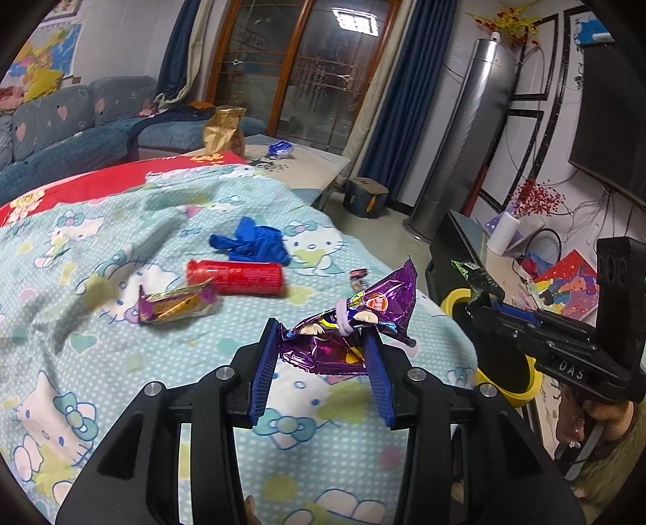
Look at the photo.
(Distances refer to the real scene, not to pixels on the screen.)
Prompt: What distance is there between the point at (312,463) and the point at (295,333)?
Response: Around 9.9 centimetres.

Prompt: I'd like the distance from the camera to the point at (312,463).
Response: Around 12.7 centimetres.

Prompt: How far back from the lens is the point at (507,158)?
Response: Around 128.2 centimetres.

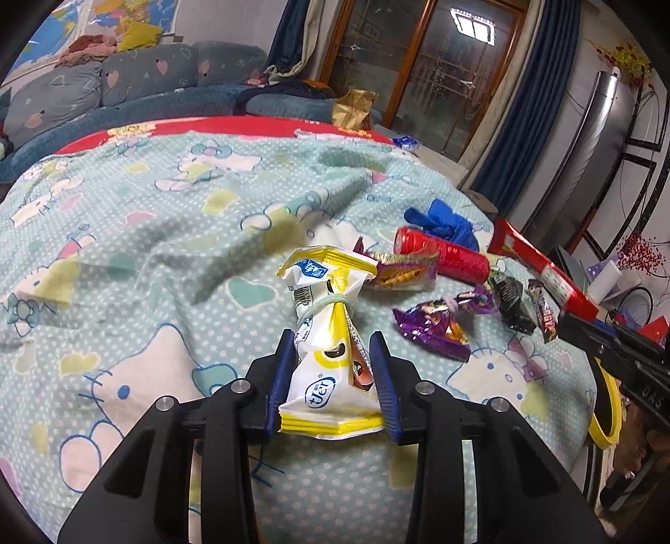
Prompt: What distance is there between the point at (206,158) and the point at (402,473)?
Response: Around 33.2 centimetres.

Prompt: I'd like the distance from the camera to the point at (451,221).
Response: Around 24.9 centimetres.

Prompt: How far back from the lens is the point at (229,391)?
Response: Around 7.3 centimetres.

